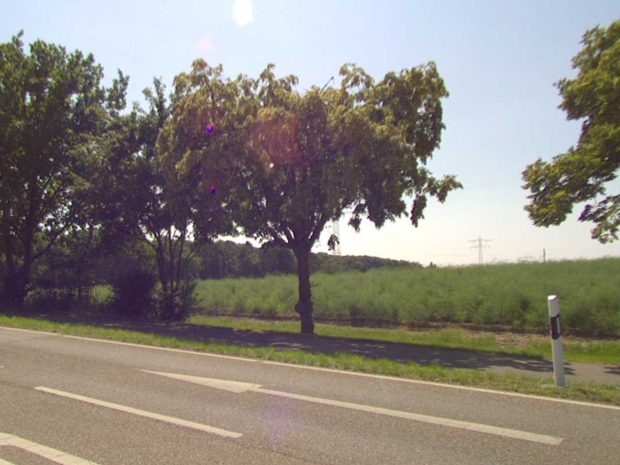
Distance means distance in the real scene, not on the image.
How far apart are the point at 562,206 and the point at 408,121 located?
466 centimetres

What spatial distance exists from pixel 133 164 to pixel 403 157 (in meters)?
8.80

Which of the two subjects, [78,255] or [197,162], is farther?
[78,255]

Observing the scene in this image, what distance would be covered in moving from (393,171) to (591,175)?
3587mm

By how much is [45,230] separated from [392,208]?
1610 cm

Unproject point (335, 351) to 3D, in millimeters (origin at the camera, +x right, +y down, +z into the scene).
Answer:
(482, 2346, 11969)

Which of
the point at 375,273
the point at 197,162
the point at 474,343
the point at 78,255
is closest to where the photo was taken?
the point at 197,162

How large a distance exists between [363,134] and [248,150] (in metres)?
3.63

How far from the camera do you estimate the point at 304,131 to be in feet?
43.5

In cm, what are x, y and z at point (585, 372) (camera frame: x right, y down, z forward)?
(442, 223, 1034)

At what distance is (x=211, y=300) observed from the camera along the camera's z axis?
2868 centimetres

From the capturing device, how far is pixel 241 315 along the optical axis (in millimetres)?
27581

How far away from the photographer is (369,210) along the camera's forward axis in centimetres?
1472

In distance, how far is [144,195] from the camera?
677 inches

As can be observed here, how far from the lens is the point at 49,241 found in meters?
24.4

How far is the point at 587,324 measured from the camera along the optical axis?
19.2 meters

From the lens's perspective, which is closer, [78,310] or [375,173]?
[375,173]

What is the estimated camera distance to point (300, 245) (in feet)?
52.5

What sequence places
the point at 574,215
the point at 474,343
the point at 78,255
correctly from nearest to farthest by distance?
the point at 574,215 < the point at 474,343 < the point at 78,255

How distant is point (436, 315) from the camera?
72.0 ft

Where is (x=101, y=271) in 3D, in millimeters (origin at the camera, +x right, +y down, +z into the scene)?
(-8181, 1473, 21790)

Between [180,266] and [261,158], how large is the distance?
638 centimetres

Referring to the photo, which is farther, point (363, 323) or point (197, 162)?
point (363, 323)
